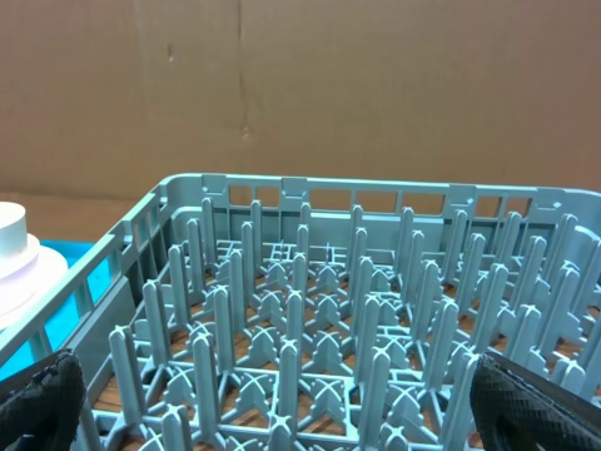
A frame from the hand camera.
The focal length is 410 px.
How far does the spot at (118, 77) lie from the point of view of this shot? Answer in a sentence.
Answer: The spot at (118, 77) sits 0.568 metres from the camera.
At what distance from the camera does the spot at (383, 163) appear? Answer in a sentence.
Answer: Relative to the camera, the spot at (383, 163) sits at a depth of 0.580 metres.
Compute the depth of the spot at (283, 400) in camera coordinates. Answer in a sentence.
Answer: The image puts the spot at (283, 400) at a depth of 0.247 metres.
The spot at (383, 243) — depth? Answer in a sentence.
Answer: Relative to the camera, the spot at (383, 243) sits at a depth of 0.472 metres.
